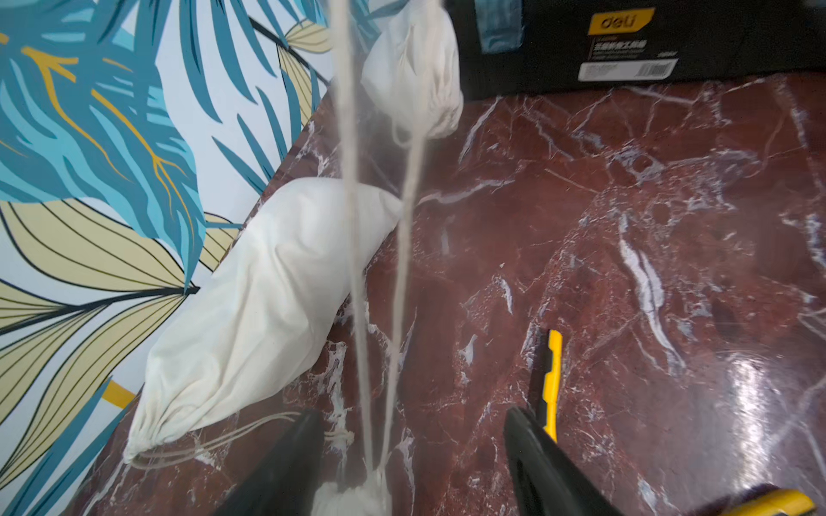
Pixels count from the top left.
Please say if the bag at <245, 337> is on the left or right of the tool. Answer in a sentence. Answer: Relative to my fingers, the bag at <245, 337> is on my left.
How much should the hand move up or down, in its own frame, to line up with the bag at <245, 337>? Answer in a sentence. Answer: For the arm to point straight at the bag at <245, 337>, its up/down shift in the tool frame is 2.6 inches down.
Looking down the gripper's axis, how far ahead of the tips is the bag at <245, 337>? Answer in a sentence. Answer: Projected onto the approach axis, the distance from the fingertips to the bag at <245, 337> comes to 4.4 inches.
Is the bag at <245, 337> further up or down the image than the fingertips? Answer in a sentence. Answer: The bag at <245, 337> is further up in the image.
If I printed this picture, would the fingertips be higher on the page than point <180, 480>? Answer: Yes.
